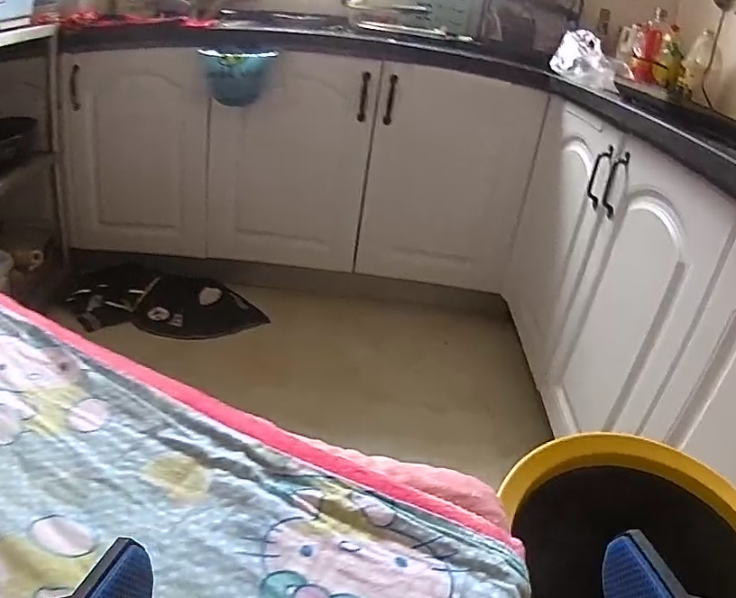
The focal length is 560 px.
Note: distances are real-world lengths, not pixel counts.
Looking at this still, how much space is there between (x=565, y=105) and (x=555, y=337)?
54.6cm

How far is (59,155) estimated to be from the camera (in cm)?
132.7

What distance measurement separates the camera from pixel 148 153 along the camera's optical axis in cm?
136.6

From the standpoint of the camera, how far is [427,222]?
4.801 ft

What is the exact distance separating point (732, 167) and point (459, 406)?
0.866m

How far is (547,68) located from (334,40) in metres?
0.590

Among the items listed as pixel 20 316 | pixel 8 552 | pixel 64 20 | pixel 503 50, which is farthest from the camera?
pixel 503 50

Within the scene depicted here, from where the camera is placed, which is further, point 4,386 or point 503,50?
point 503,50

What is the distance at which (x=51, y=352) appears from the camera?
0.344 metres

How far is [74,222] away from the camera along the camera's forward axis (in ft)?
4.775

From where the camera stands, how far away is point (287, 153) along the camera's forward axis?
137.5 cm

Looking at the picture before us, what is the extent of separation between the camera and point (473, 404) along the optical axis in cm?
126.9

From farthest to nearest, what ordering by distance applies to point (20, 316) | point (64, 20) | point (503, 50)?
point (503, 50) > point (64, 20) > point (20, 316)

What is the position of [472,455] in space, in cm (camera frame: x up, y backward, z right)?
(-32.6, -112.3, 22.1)

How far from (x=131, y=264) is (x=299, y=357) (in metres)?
0.621

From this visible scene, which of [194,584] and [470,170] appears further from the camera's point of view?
[470,170]

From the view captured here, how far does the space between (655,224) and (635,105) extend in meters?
0.346

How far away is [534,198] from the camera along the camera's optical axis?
1.356m

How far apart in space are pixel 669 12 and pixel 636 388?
5.178 feet

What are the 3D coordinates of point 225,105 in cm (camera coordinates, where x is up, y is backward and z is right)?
(49.2, -130.6, -34.8)

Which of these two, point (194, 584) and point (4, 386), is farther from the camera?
point (4, 386)

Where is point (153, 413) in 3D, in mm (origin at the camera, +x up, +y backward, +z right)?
(-65, -308, -128)

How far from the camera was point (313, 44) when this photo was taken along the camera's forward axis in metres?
1.237
